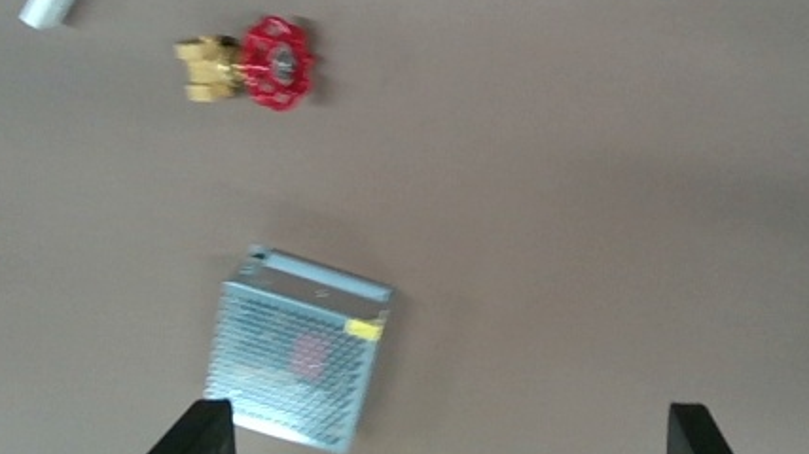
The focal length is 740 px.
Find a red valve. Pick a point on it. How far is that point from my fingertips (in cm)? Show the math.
Where the fingertips would meet: at (450, 442), depth ≈ 16.4 cm
Red valve: at (277, 57), depth ≈ 39.5 cm
Ahead = object depth − fingertip depth = 39.5 − 16.4 = 23.1 cm
Right of the fingertips ≈ -10.8 cm
Down from the fingertips ≈ -12.0 cm
Total distance = √(ahead² + right² + down²) = √(23.1² + (-10.8)² + (-12.0)²) = 28.2 cm
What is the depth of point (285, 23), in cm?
40.0
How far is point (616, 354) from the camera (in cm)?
48.6
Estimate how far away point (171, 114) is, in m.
0.453
